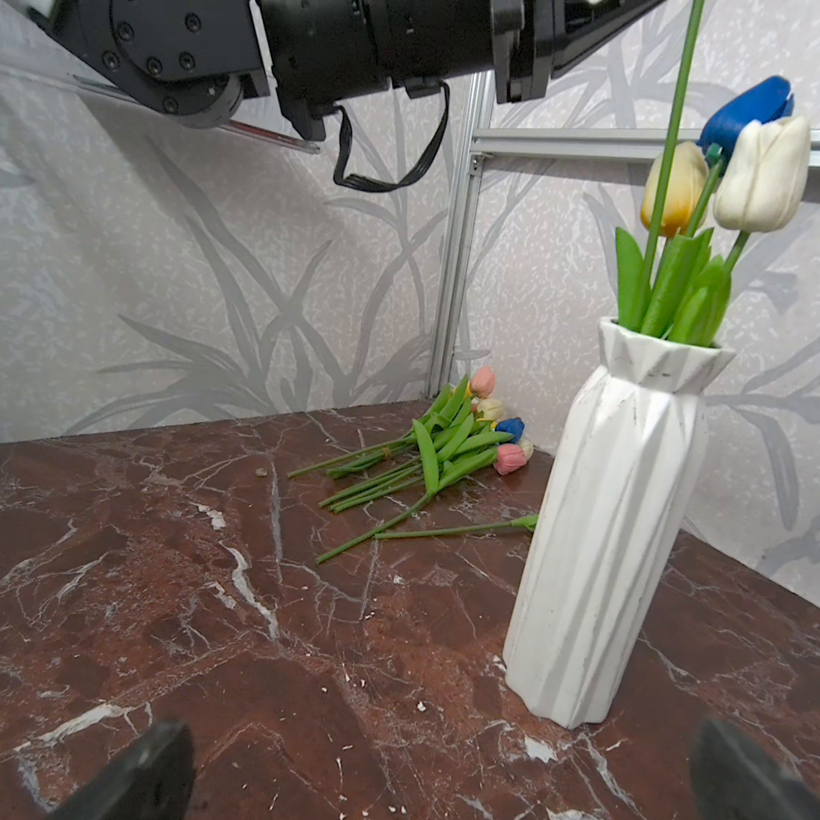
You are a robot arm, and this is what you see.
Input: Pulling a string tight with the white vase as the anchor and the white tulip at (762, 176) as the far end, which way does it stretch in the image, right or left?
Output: right
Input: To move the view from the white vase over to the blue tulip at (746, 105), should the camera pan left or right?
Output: right
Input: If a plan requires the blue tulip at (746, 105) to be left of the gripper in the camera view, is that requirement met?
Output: no
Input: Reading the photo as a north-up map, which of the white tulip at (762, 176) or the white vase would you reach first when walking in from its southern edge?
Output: the white vase
